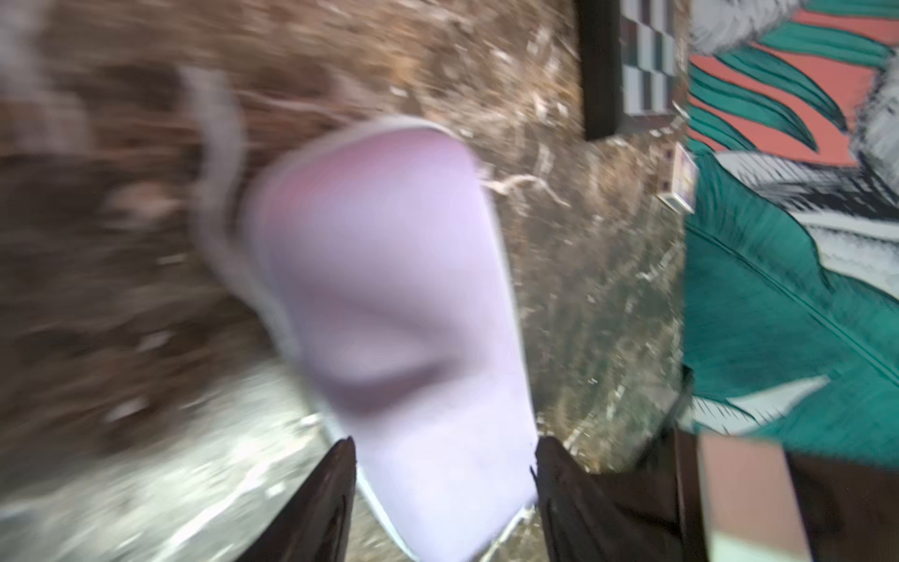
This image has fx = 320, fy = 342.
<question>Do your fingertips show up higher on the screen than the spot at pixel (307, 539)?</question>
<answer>yes</answer>
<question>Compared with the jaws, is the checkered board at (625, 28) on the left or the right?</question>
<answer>right</answer>
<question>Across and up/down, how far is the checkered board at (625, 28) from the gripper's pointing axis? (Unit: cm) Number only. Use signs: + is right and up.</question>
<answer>14.3, 13.6</answer>
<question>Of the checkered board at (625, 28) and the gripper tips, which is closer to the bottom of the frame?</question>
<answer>the gripper tips</answer>
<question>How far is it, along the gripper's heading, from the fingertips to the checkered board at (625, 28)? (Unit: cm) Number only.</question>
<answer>23.5</answer>
